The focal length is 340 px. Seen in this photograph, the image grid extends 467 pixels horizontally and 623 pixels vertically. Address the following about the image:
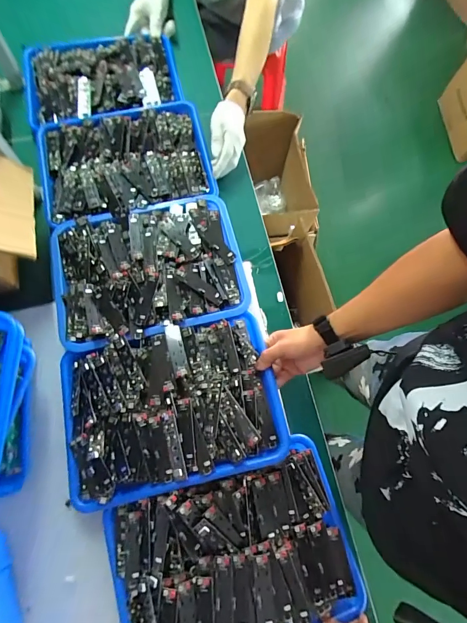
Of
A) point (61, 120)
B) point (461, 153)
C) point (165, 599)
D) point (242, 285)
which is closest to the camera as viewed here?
point (165, 599)

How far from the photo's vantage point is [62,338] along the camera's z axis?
569mm

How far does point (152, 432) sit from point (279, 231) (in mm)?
767

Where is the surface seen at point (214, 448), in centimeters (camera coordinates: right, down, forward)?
(-2.8, 20.0, 50.3)

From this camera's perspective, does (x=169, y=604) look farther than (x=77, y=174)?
No

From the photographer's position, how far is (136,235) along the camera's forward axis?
2.019ft

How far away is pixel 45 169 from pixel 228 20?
768 mm

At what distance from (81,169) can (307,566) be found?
76.3 cm

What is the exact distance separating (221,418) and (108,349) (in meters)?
0.214

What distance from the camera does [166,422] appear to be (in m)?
0.510

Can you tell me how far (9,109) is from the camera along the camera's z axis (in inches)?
29.51

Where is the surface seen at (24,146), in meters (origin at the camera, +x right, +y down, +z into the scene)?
(-0.435, -0.344, 0.716)

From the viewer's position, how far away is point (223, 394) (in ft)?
1.709

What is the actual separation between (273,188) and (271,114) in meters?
0.281

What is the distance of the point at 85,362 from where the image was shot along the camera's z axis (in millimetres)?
547

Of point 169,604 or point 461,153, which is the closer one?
point 169,604

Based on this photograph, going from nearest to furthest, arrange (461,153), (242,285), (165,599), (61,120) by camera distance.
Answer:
(165,599) < (242,285) < (61,120) < (461,153)

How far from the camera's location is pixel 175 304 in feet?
1.895

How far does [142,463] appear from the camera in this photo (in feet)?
1.644

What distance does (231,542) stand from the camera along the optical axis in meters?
0.487

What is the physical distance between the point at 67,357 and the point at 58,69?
0.622 meters

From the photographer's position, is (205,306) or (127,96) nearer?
(205,306)

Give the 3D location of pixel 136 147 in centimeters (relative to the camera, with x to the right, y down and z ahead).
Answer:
(-19.4, -32.6, 68.4)
